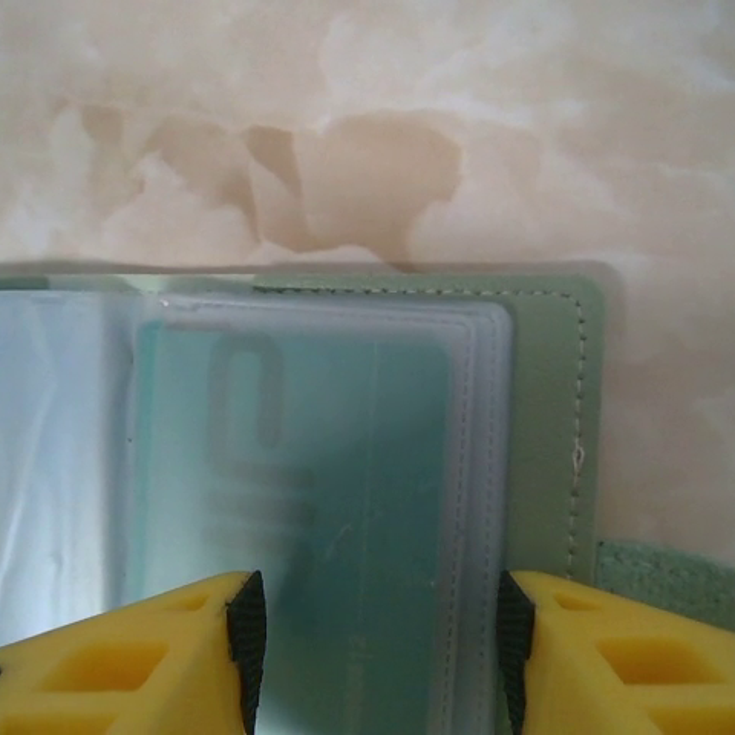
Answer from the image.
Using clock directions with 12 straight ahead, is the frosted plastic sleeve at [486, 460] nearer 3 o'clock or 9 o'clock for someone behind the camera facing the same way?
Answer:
3 o'clock
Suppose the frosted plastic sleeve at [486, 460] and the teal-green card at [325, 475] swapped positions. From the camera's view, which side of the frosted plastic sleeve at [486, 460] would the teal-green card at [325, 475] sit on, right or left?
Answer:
right
